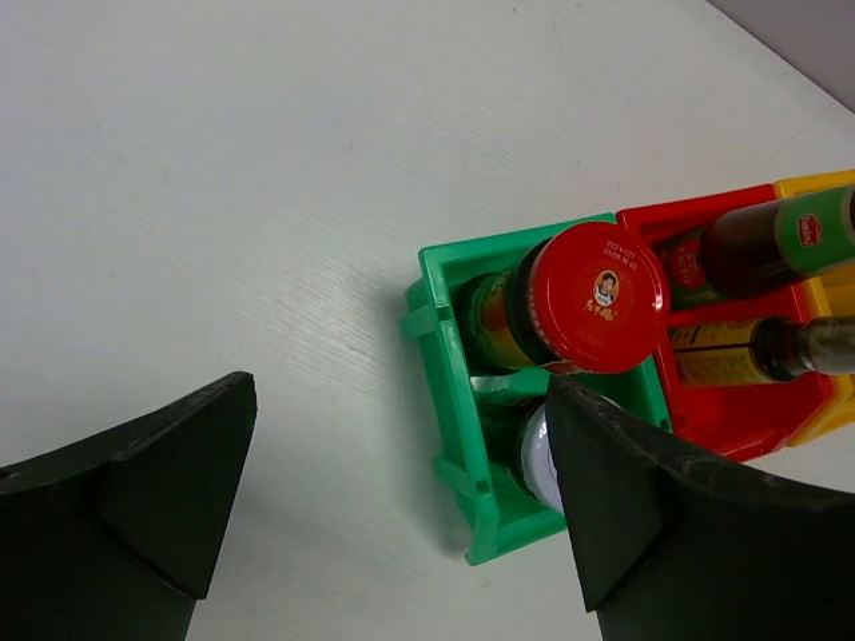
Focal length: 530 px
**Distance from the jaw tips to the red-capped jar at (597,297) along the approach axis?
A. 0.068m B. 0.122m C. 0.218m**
A.

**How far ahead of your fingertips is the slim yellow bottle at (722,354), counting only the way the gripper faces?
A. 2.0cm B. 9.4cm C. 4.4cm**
B.

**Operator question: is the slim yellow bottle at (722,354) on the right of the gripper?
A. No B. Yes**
B.

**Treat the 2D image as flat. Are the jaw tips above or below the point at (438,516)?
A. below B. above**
B.

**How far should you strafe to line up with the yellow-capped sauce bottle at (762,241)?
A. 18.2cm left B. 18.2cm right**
B.

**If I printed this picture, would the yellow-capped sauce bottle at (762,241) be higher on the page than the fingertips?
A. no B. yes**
B.

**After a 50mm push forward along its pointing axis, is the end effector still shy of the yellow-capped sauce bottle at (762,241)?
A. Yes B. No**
A.

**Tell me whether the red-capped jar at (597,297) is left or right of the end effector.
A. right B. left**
A.

